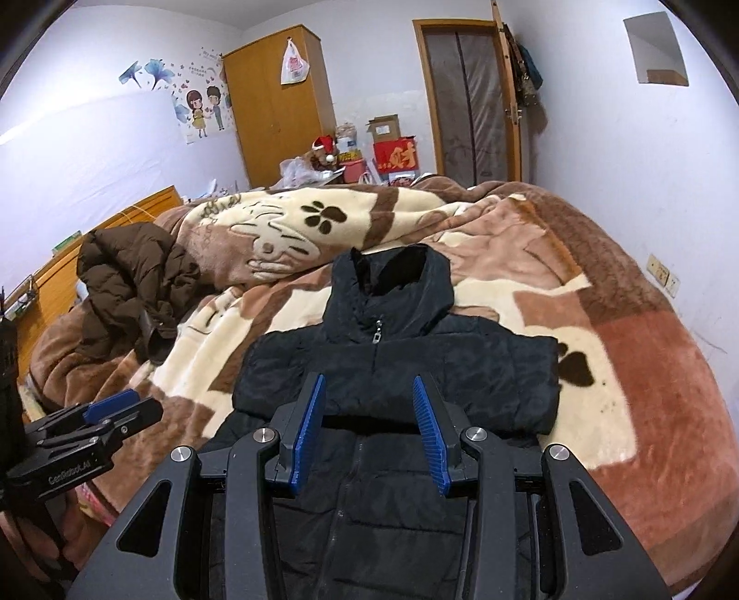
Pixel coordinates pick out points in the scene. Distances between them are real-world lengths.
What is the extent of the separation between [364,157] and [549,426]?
2.83 m

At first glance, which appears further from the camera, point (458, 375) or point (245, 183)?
point (245, 183)

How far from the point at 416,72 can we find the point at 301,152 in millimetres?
1383

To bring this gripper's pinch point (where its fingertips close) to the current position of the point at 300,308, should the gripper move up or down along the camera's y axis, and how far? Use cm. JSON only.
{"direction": "up", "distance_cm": 4.1}

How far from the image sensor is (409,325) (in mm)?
484

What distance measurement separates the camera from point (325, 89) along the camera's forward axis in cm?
205.4

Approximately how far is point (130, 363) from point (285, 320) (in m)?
0.50

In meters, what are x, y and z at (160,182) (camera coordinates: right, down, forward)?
(-1.358, -0.841, 1.360)

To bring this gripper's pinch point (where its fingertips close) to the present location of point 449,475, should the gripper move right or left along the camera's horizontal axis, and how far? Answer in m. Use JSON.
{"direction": "right", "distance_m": 0.020}

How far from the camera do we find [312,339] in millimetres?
524

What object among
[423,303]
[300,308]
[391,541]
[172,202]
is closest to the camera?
[391,541]

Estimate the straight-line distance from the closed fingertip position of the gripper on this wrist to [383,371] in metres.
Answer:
0.25

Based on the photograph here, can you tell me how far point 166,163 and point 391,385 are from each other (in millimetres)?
2044

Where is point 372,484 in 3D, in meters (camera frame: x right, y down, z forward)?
(0.006, 0.206, 0.290)

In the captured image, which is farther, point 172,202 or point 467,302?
point 172,202

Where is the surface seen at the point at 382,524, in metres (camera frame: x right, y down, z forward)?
(0.016, 0.232, 0.242)

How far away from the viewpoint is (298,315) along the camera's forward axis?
64.5cm

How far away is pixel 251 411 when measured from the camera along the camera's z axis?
0.40 meters

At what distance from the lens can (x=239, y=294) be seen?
2.490 feet

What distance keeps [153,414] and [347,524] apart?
231mm

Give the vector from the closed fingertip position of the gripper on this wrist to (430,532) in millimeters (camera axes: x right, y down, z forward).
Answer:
(65, 197, 96)

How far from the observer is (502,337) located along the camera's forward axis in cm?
40.7

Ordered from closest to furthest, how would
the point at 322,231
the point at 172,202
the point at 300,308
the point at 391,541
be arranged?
the point at 391,541
the point at 300,308
the point at 322,231
the point at 172,202

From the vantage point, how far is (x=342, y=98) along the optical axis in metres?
2.22

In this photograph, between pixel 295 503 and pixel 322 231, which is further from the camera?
pixel 322 231

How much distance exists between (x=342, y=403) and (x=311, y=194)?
26.88 inches

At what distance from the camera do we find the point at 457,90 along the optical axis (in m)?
2.17
